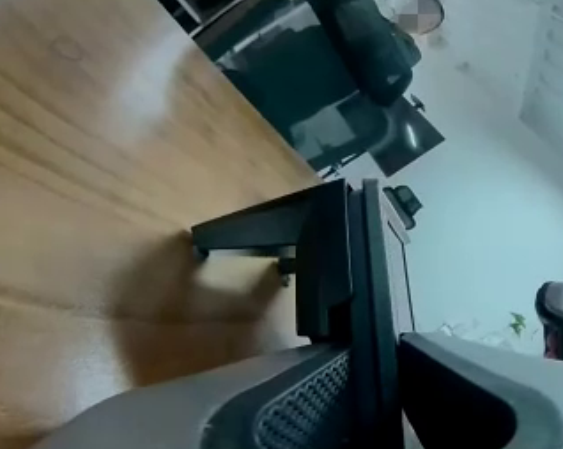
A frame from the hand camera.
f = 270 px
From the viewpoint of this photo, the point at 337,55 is sixty-two centimetres away.
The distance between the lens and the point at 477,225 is one hundred eighty-nine centimetres.
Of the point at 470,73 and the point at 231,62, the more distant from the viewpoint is the point at 470,73.
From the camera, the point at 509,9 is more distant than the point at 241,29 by seventy-six centimetres.
